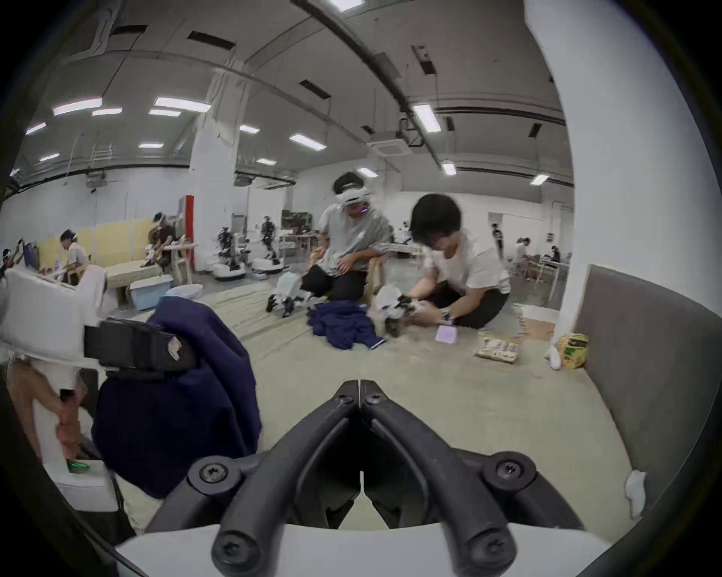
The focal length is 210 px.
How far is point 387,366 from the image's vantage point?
599mm

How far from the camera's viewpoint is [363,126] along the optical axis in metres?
6.691

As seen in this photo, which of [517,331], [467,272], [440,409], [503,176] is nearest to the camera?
[440,409]

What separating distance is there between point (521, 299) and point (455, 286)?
10.815ft

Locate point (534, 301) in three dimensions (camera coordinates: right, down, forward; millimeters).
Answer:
(3294, 229, 3195)

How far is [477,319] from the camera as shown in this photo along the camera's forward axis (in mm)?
956

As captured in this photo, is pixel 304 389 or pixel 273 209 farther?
pixel 273 209

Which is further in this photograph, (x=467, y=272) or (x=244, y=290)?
(x=244, y=290)

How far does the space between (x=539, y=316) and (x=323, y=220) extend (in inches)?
114.40

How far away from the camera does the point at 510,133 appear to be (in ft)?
16.576

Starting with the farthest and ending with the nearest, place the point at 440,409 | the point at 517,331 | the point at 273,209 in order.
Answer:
the point at 273,209
the point at 517,331
the point at 440,409

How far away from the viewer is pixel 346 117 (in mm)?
6046

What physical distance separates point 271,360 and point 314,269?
97.9cm

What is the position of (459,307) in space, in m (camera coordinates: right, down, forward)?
(0.455, 0.083, 0.920)

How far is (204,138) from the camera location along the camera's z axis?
293.1 cm

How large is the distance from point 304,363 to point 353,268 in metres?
0.954

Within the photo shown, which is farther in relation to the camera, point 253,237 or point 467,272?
point 253,237

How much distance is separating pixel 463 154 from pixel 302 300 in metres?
9.508

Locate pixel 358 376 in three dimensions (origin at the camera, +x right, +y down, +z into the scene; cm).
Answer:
(-0.7, 23.7, 54.5)

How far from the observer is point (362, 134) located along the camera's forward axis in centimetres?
740.5

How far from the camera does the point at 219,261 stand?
339.2 centimetres

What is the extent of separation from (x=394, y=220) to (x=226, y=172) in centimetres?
678.3

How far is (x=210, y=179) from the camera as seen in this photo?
329.9 centimetres
